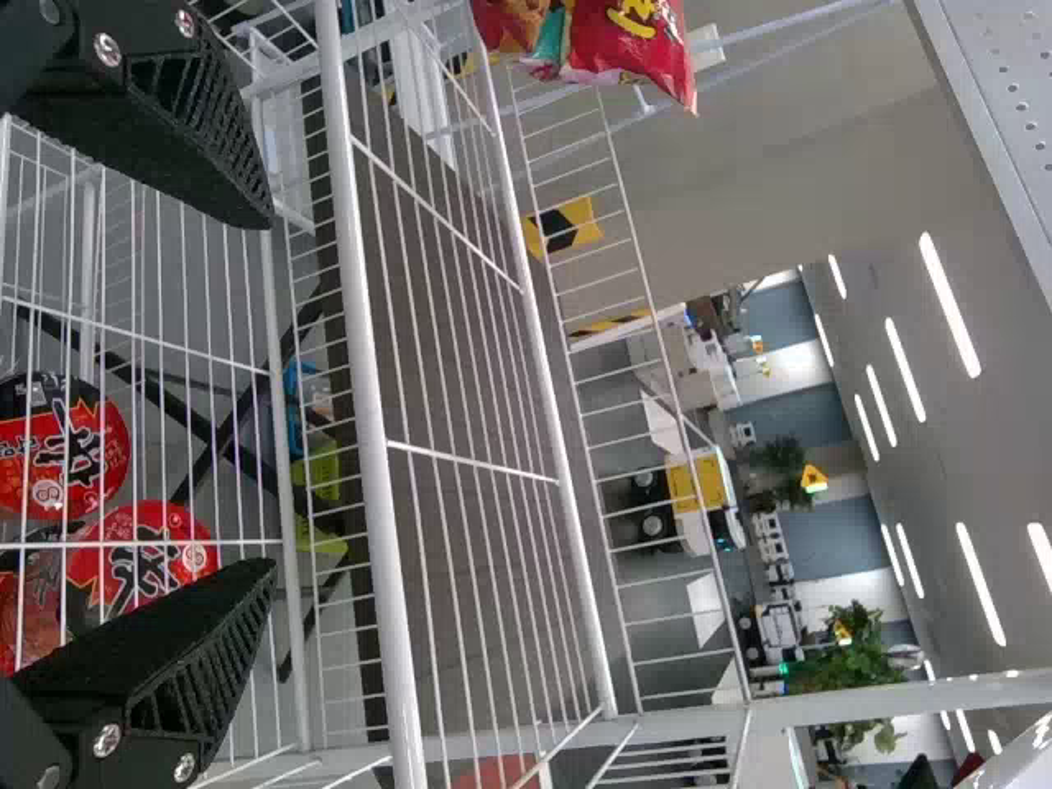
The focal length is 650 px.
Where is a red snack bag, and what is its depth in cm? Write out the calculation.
Position in the image: (622, 40)
Edges: (570, 33), (689, 57)
Size in the image = √((689 − 570)² + (57 − 33)²) = 121 px
Actual size ≈ 10.0 cm
Depth = focal length × actual size ÷ size in the image = 650 × 10.0 ÷ 121 = 53.7 cm
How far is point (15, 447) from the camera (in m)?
0.552
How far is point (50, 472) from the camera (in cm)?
57.0
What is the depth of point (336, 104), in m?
0.328
